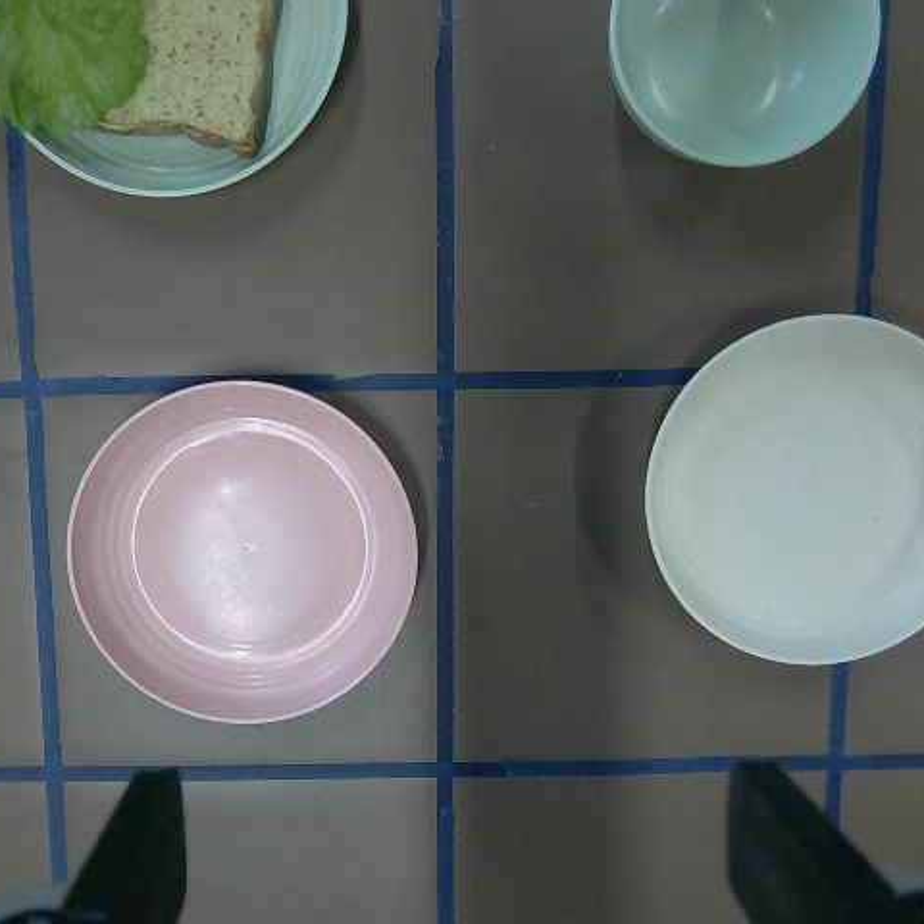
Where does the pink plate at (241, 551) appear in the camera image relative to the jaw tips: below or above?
above
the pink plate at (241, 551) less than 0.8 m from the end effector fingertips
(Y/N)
Y
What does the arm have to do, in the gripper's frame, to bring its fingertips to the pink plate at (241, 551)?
0.097 m to the left, 0.035 m down, 0.377 m forward
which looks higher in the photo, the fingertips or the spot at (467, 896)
the fingertips
